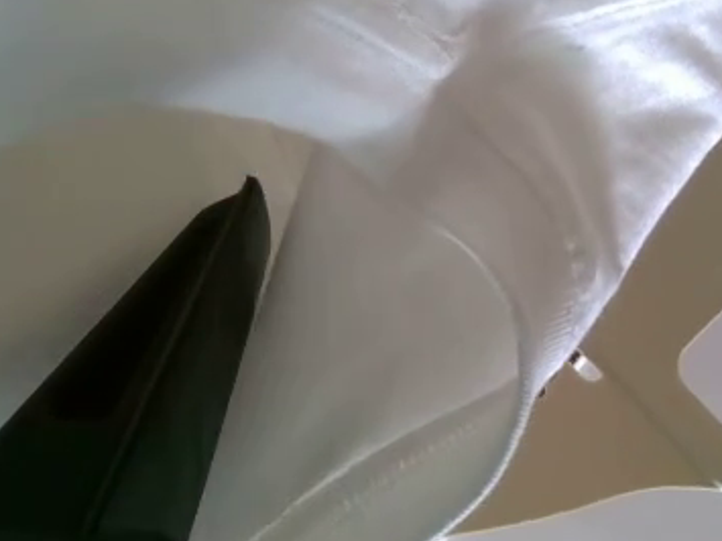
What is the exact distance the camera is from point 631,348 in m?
0.297

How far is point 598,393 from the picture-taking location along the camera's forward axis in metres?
0.289

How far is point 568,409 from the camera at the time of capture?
285 millimetres

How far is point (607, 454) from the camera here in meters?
0.275

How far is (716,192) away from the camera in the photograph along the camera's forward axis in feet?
1.000

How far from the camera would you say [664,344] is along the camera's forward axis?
29.5 centimetres
